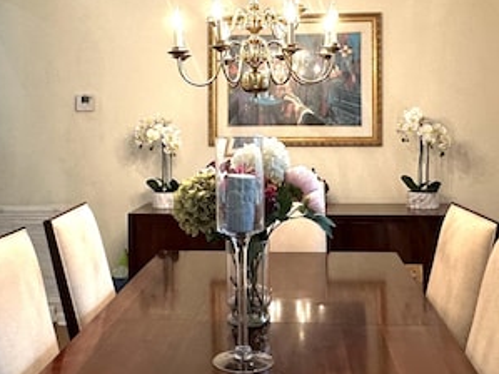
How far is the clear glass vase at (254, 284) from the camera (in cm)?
187.8
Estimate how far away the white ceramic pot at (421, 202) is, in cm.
396.3
